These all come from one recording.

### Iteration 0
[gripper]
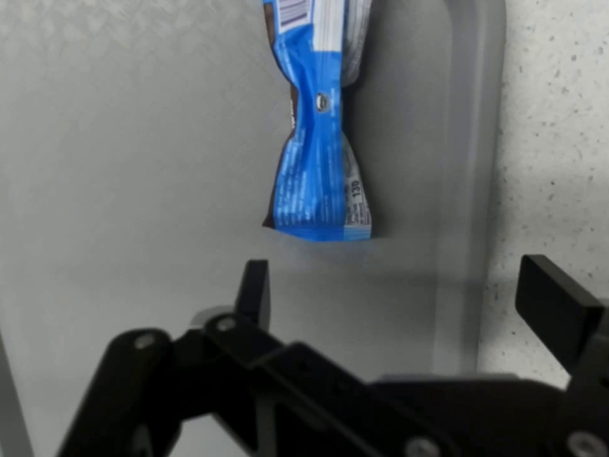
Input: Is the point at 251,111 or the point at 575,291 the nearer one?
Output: the point at 575,291
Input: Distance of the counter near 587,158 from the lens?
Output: 0.234 m
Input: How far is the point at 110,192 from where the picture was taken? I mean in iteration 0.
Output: 0.256 m

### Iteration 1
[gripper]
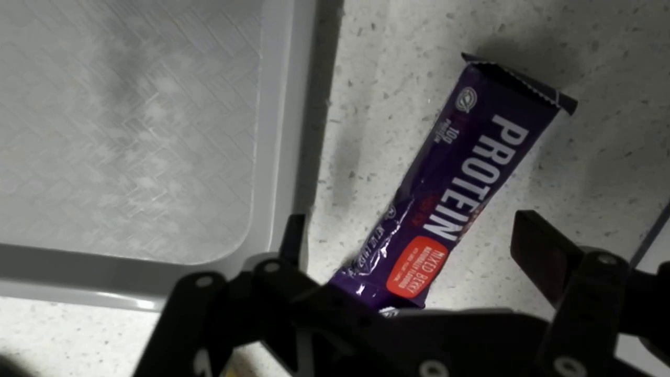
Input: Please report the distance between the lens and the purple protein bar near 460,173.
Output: 0.157 m
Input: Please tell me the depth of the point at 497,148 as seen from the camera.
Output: 0.152 m
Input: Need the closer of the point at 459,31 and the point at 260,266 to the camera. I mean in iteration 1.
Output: the point at 260,266
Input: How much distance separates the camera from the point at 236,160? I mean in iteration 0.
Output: 0.245 m

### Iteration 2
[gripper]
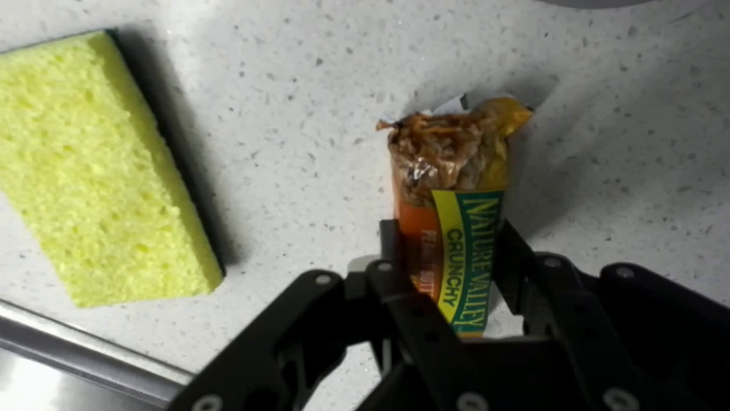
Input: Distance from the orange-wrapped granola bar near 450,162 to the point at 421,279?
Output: 0.047 m
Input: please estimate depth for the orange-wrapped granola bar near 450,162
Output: 0.136 m
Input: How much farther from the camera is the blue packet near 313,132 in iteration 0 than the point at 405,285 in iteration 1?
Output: 0.028 m
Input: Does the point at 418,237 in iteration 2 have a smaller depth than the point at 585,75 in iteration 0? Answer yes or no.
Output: yes
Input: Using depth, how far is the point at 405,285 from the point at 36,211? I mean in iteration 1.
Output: 0.181 m
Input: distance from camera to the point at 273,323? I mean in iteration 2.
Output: 0.100 m
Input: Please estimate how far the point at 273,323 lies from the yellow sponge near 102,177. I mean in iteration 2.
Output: 0.106 m
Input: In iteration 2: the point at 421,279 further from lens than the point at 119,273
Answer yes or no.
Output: no
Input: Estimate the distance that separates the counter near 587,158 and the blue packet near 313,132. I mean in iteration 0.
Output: 0.142 m
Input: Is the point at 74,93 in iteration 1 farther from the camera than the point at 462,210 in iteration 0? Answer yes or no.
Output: no
